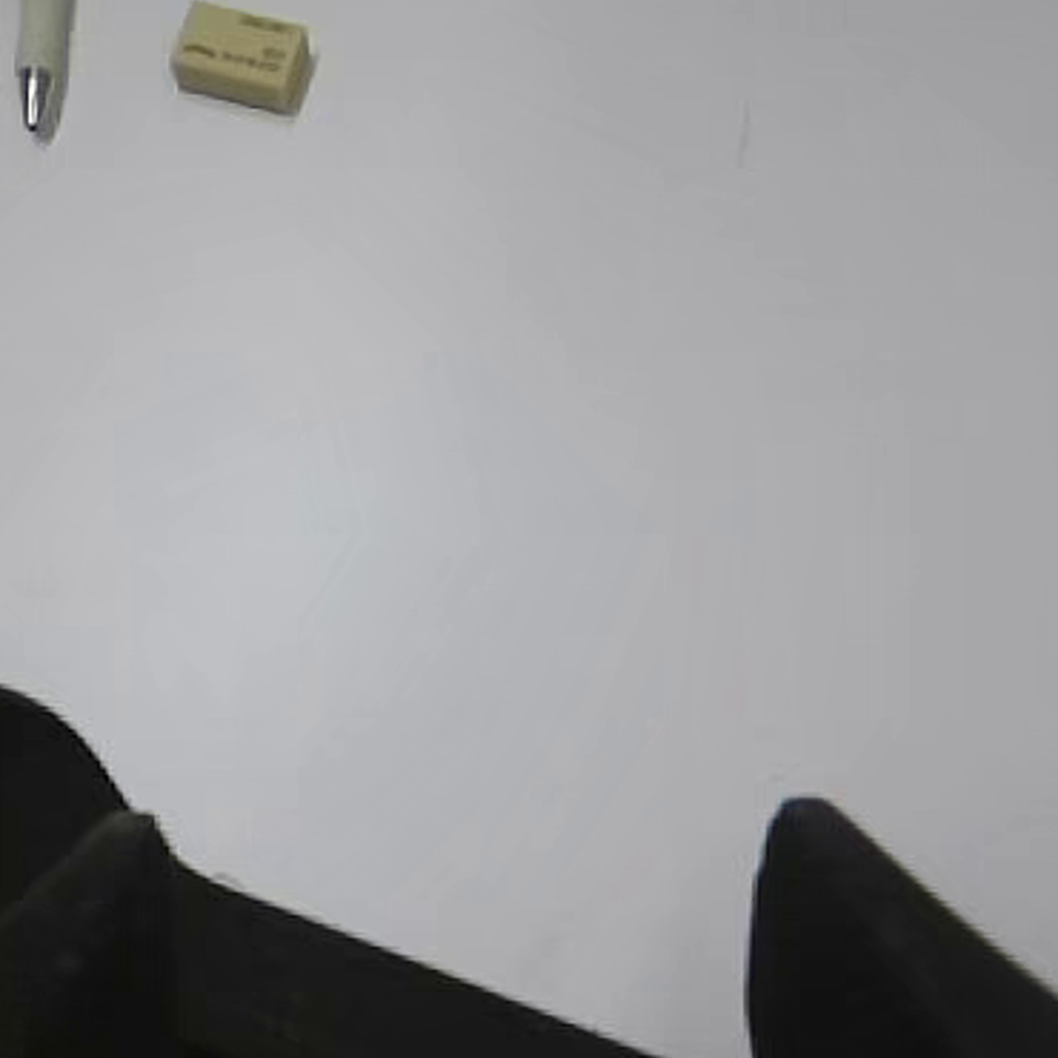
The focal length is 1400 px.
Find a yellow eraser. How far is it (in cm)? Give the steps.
Position in the image: (235, 55)
Endpoints: (179, 42), (307, 72)
Size in the image = √((307 − 179)² + (72 − 42)²) = 131 px
True size ≈ 3.4 cm
Depth = focal length × true size ÷ size in the image = 1400 × 3.4 ÷ 131 = 36.3 cm
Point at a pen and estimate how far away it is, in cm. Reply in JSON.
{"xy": [44, 27], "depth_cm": 37.9}
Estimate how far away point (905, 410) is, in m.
0.353
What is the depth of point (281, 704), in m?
0.329
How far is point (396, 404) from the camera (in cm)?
35.3
